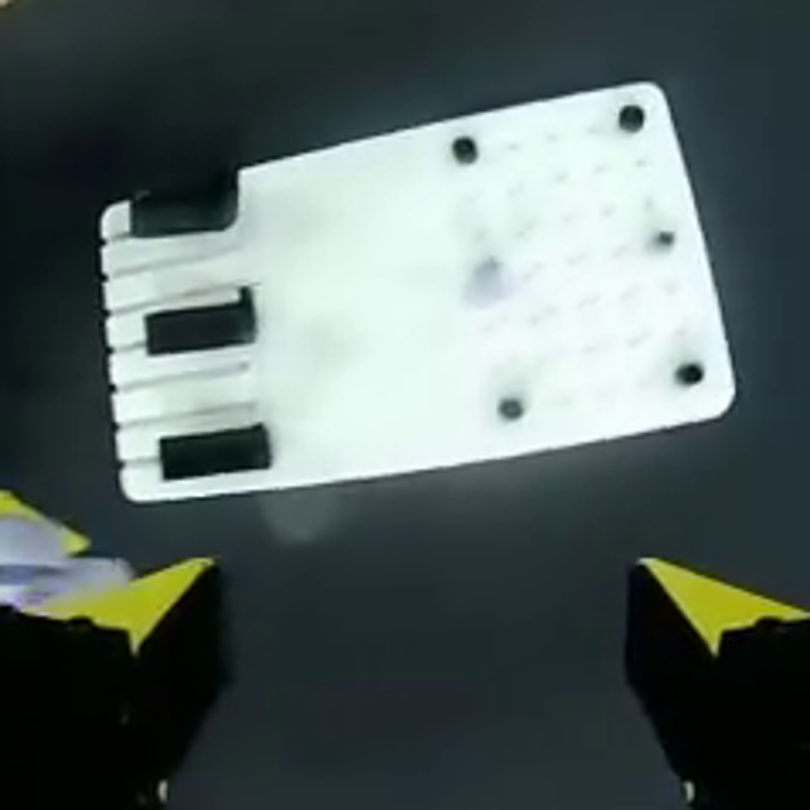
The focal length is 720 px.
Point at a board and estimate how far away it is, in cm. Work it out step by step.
Pixel: (427, 287)
Edges: (369, 138), (435, 468)
Size in pixels = √((435 − 369)² + (468 − 138)²) = 337 px
True size ≈ 15.9 cm
Depth = focal length × true size ÷ size in pixels = 720 × 15.9 ÷ 337 = 34.0 cm
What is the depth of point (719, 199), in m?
0.32
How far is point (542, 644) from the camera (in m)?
0.31
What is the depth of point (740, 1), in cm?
33.0
